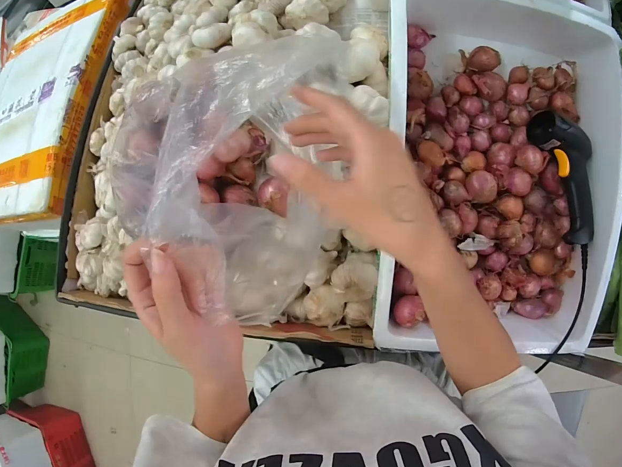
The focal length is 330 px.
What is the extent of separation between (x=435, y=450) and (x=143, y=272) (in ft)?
0.783

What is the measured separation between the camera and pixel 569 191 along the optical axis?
1.001ft

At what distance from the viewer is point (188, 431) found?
26.0 centimetres

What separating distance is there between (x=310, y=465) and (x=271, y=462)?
0.030m

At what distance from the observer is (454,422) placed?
21.4 centimetres

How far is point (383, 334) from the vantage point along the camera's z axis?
34.9 centimetres

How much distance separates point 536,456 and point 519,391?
70 millimetres

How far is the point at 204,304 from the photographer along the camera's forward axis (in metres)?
0.193

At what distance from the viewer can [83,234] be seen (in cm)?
43.8

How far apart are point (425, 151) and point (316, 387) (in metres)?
0.297

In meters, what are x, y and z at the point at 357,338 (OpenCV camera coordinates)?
(0.053, 0.120, 0.361)

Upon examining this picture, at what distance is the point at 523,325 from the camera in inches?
14.03

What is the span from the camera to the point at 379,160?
183 mm

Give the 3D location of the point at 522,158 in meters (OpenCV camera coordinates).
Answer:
(0.251, -0.097, 0.329)

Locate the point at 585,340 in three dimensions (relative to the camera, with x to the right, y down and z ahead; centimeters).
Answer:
(34.3, 12.3, 28.6)

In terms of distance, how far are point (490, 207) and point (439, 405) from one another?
0.846ft

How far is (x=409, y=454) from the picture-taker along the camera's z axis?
0.191 metres

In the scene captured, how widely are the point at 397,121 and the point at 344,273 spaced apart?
0.611ft
